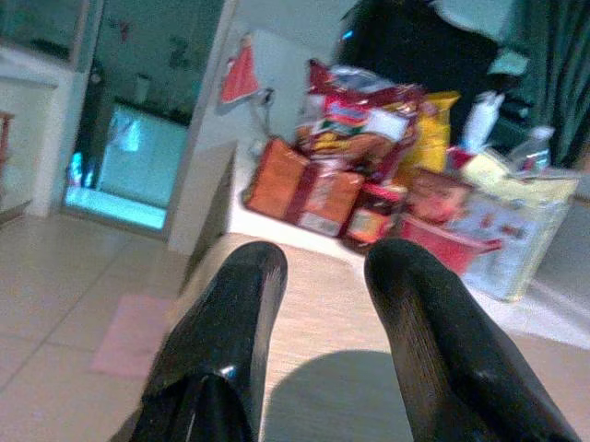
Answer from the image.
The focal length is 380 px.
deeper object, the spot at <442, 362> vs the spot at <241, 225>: spot at <241, 225>
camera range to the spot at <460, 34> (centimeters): 82
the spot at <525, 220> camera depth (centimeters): 58
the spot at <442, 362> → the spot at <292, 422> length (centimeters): 17
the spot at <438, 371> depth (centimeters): 6
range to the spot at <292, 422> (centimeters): 20
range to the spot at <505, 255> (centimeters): 59
